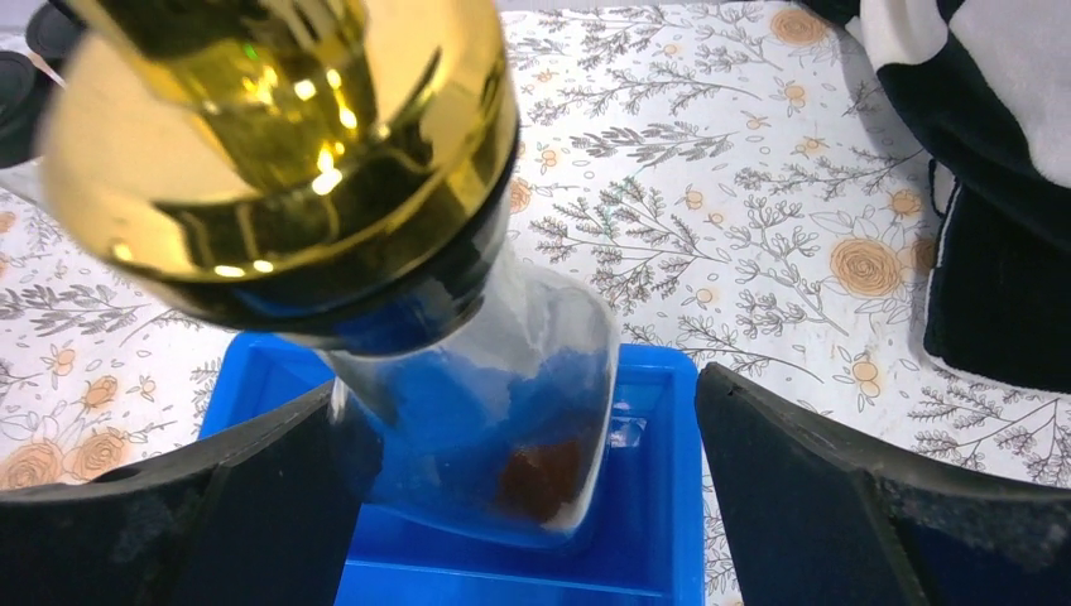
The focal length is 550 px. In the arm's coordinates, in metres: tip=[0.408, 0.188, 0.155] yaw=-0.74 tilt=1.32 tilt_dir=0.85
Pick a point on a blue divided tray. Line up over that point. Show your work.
Blue divided tray: at (414, 564)
Where the gripper would land: (564, 467)
Offset right in the picture ≈ -0.058 m
Offset up in the picture ≈ -0.046 m
Picture right, in the arm's axes = (cos(yaw), sin(yaw)) = (cos(-0.74), sin(-0.74)) = (0.738, -0.674)
Picture up, in the arm's axes = (-sin(yaw), cos(yaw)) = (0.674, 0.738)
Move = offset right × picture right + offset up × picture up = -0.058 × (0.738, -0.674) + (-0.046) × (0.674, 0.738) = (-0.074, 0.005) m
New position = tip + move = (0.408, 0.188) + (-0.074, 0.005) = (0.334, 0.193) m
Distance to move = √((-0.074)² + 0.005²) = 0.074 m
Already lined up (within 0.02 m)? 0.074 ≥ 0.02, so no
